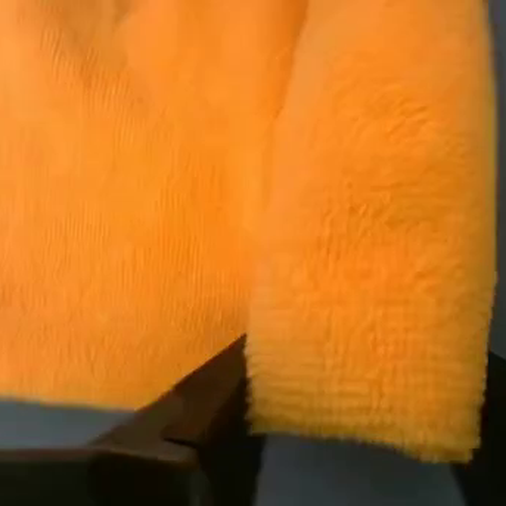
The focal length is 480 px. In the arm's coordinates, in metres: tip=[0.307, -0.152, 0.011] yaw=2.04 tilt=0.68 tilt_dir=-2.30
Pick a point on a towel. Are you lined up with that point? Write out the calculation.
Towel: at (373, 295)
Where the gripper would land if it went straight down: (347, 353)
Error right in the picture ≈ 0.012 m
Error up in the picture ≈ 0.005 m
Picture right, in the arm's axes = (cos(yaw), sin(yaw)) = (cos(2.04), sin(2.04)) = (-0.452, 0.892)
Picture up, in the arm's axes = (-sin(yaw), cos(yaw)) = (-0.892, -0.452)
Move = error right * picture right + error up * picture up = 0.012 * (-0.452, 0.892) + 0.005 * (-0.892, -0.452) = (-0.010, 0.008) m
Target = tip + move = (0.307, -0.152) + (-0.010, 0.008) = (0.297, -0.144) m
Distance to move = sqrt((-0.010)^2 + 0.008^2) = 0.013 m
Lined up (within 0.02 m)? 0.013 < 0.02, so yes
